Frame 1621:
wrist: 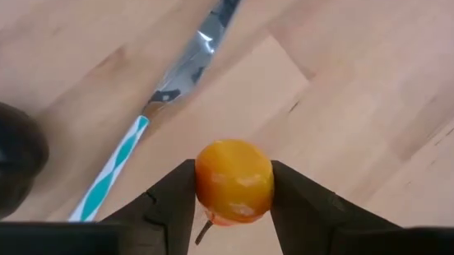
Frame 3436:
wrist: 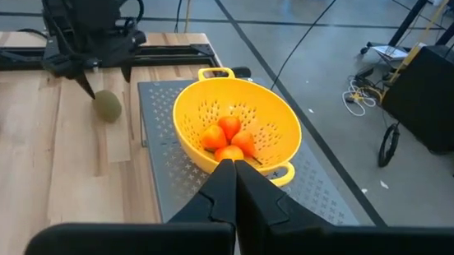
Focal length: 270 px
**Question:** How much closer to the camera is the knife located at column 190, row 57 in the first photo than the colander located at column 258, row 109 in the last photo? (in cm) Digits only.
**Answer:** 21.5

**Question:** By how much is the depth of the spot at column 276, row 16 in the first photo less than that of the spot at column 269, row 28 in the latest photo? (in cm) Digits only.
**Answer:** 297.1

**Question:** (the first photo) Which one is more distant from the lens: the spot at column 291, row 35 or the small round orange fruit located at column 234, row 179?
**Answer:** spot at column 291, row 35

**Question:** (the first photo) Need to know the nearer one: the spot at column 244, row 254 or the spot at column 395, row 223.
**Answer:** spot at column 244, row 254

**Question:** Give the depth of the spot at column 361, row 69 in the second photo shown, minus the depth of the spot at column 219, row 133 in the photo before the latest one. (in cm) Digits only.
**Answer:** 267.2

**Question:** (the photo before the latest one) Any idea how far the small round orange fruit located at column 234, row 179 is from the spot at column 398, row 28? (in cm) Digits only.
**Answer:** 18.5

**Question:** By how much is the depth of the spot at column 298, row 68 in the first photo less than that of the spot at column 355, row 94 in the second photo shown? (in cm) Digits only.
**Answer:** 227.8

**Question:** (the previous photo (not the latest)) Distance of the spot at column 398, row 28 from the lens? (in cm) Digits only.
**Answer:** 19.6

